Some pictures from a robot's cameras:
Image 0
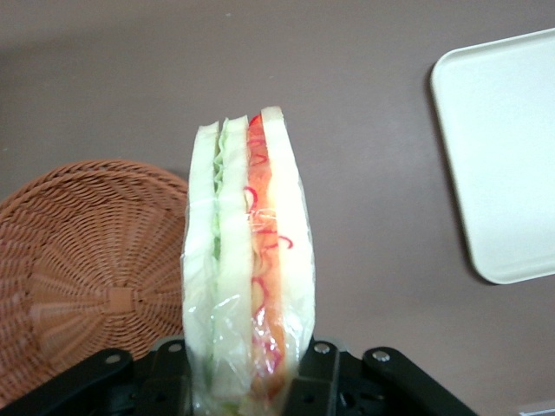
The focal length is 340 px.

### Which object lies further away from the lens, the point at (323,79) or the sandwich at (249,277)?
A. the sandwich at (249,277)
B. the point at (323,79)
B. the point at (323,79)

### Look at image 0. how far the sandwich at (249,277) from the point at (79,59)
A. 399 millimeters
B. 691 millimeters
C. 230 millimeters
A. 399 millimeters

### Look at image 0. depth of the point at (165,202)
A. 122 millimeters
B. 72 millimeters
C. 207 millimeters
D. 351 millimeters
D. 351 millimeters

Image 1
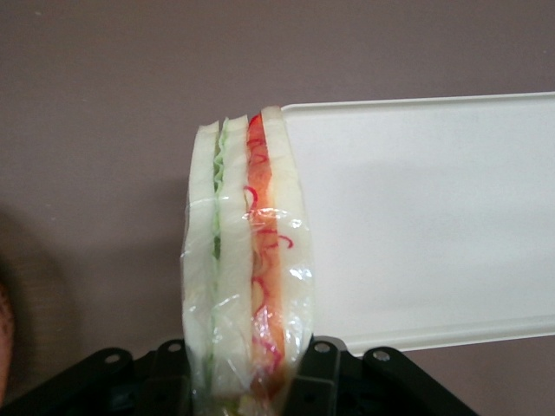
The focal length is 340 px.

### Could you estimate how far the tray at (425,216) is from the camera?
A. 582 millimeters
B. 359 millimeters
B. 359 millimeters

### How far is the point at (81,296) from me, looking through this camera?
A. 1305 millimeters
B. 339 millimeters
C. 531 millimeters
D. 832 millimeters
B. 339 millimeters

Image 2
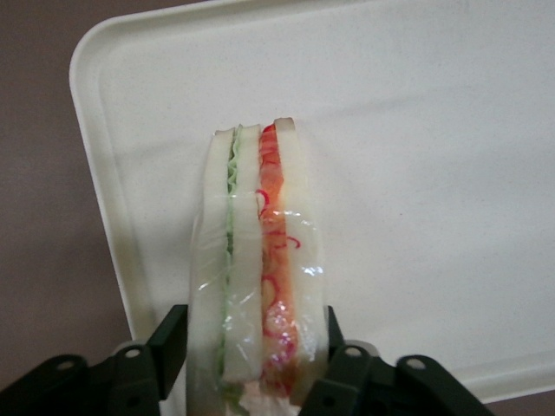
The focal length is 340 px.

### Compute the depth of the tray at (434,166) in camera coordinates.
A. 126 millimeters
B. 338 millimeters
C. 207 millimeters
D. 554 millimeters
C. 207 millimeters

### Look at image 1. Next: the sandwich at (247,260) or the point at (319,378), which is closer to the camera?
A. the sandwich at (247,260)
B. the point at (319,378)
B. the point at (319,378)

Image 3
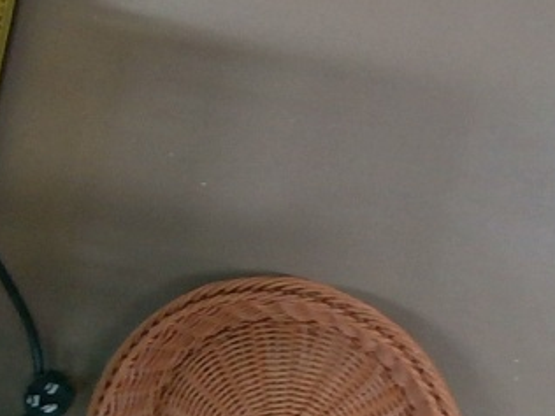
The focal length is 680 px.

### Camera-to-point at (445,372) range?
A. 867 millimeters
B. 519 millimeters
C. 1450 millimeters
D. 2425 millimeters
B. 519 millimeters

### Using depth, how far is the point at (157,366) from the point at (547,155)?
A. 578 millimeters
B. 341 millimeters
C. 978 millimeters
B. 341 millimeters

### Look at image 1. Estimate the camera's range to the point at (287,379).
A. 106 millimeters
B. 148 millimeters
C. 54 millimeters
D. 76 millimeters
A. 106 millimeters

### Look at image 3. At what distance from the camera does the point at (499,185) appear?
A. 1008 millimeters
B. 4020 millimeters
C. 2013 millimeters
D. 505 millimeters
D. 505 millimeters

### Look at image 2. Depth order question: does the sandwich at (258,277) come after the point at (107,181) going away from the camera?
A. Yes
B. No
B. No

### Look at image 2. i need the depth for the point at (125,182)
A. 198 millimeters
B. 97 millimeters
A. 198 millimeters

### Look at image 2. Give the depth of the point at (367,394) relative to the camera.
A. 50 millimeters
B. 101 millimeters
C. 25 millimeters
B. 101 millimeters

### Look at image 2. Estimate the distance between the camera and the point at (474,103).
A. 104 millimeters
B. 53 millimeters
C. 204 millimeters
C. 204 millimeters

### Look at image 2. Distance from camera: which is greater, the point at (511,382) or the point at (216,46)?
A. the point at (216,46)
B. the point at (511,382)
B. the point at (511,382)

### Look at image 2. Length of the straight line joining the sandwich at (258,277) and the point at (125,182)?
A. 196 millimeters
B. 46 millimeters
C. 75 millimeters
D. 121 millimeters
D. 121 millimeters

